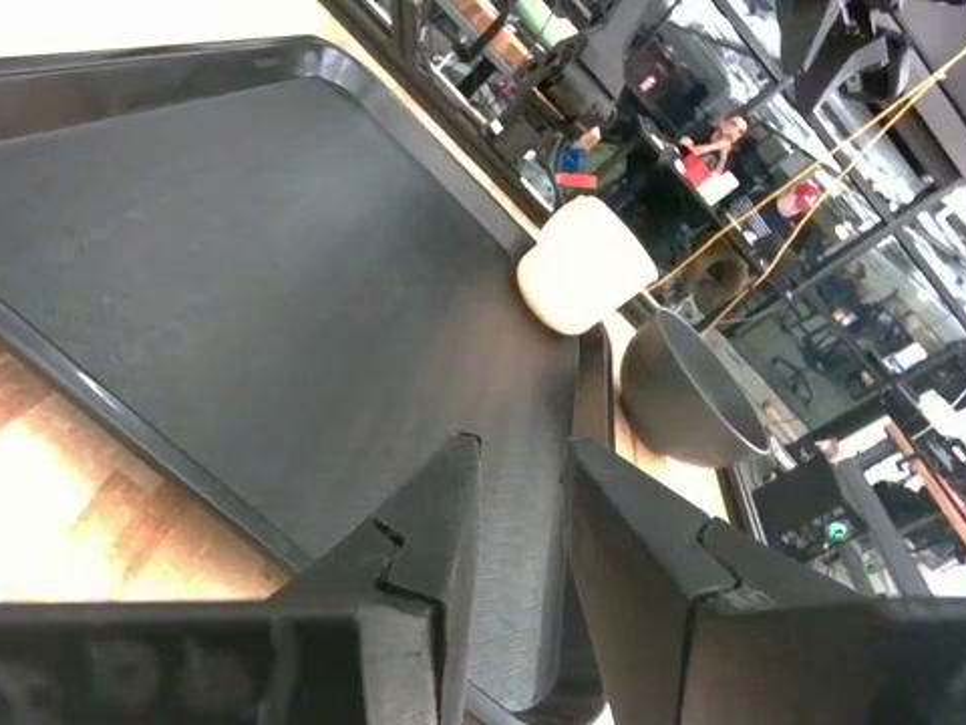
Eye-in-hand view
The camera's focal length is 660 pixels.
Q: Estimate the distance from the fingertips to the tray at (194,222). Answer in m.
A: From the fingertips, the distance to the tray at (194,222) comes to 0.254 metres.
